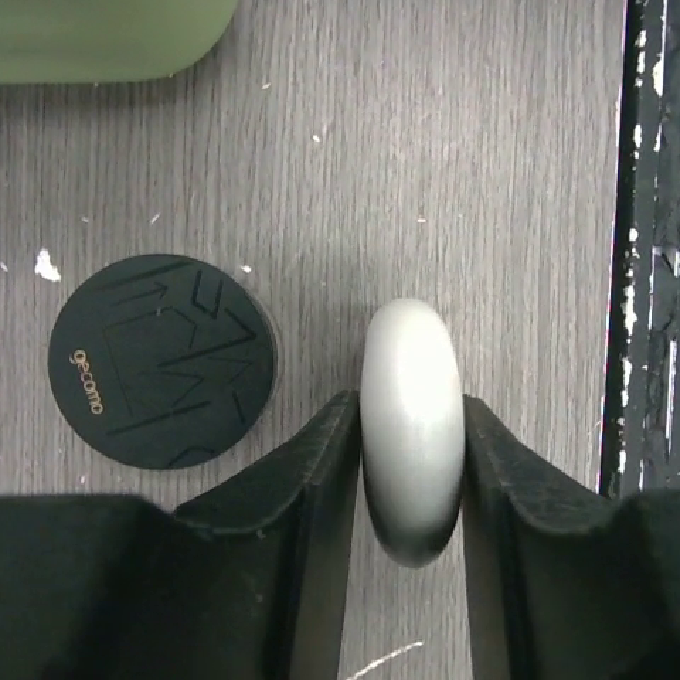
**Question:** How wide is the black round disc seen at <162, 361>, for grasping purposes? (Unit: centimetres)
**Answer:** 6.2 centimetres

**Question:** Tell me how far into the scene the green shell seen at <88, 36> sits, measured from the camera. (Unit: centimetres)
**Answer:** 13.0 centimetres

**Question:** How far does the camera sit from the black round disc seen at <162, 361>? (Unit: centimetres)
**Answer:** 15.6 centimetres

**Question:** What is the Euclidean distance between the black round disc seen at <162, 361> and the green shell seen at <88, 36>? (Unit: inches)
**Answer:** 3.2 inches

